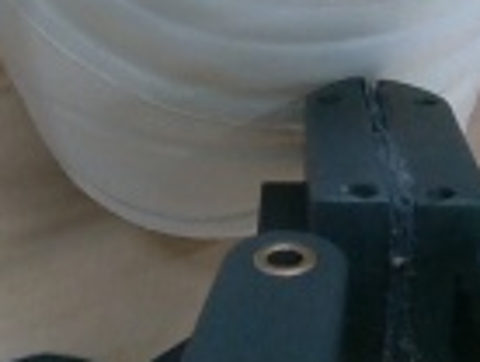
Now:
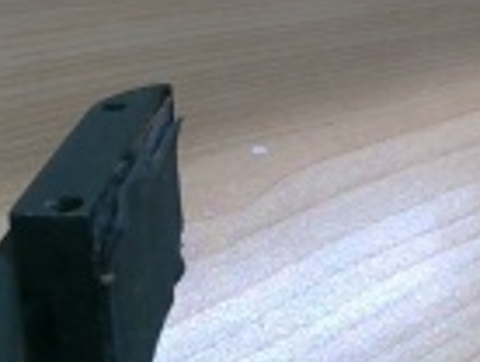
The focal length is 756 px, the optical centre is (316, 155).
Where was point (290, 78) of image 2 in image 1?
out of view
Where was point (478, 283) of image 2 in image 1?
out of view
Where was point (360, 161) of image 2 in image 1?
out of view
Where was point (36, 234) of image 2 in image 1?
on the gripper
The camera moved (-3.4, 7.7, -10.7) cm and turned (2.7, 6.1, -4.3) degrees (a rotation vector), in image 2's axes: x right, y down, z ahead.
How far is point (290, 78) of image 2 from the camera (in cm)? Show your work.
Same point in image 1: out of view, so can't triangulate
Depth by eye ≈ 22.0 cm
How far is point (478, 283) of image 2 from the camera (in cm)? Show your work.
Same point in image 1: out of view, so can't triangulate
Depth by eye ≈ 19.2 cm
